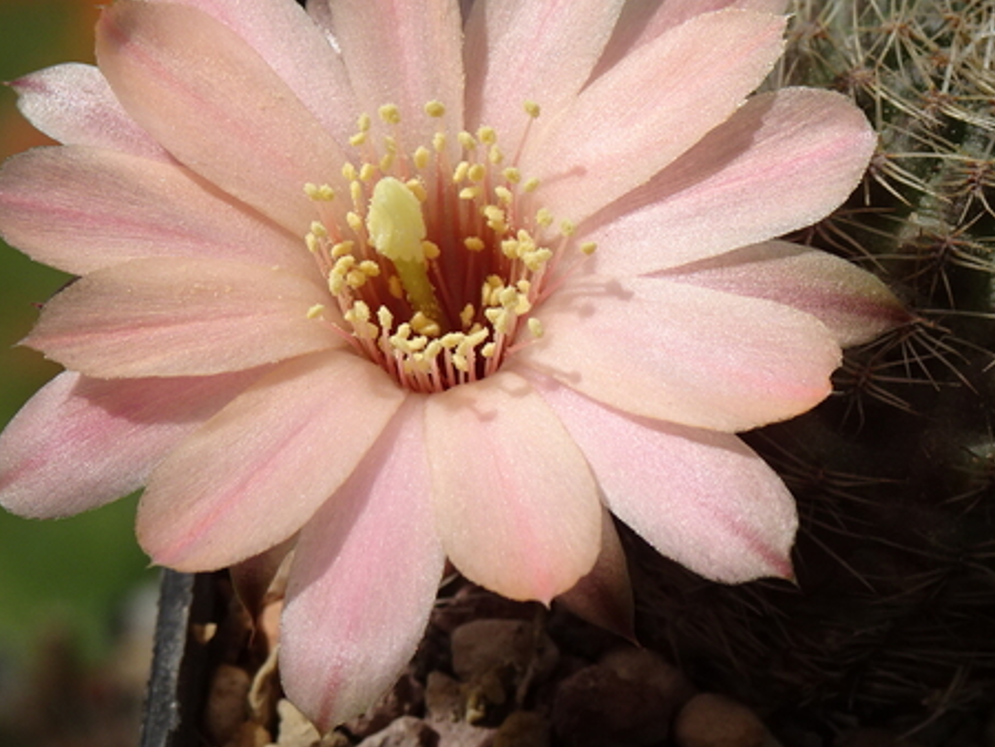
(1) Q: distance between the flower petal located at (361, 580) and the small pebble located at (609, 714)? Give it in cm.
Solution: around 2.5 centimeters
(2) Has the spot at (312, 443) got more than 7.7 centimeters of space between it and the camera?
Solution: yes
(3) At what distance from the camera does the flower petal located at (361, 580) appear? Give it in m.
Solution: around 0.098 meters
